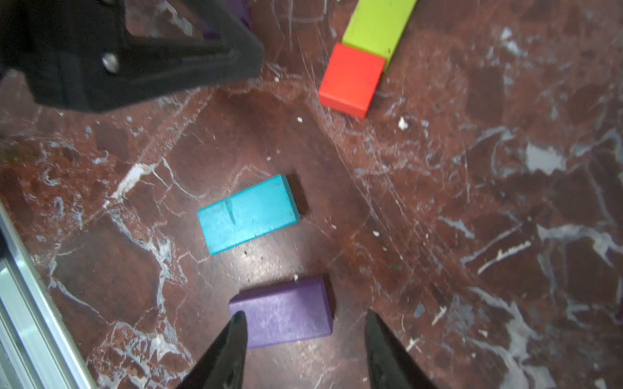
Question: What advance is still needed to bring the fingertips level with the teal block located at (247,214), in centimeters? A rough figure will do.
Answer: 5

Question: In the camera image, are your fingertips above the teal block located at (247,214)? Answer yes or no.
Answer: no

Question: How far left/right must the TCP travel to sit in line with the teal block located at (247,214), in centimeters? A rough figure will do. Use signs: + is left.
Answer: 4

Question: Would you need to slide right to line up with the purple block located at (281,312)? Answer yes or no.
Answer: no

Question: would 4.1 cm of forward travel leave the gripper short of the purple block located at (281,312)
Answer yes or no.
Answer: no

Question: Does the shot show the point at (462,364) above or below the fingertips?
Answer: below

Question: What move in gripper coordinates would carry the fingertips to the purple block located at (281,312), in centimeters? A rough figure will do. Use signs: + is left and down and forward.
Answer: (1, 3, 3)

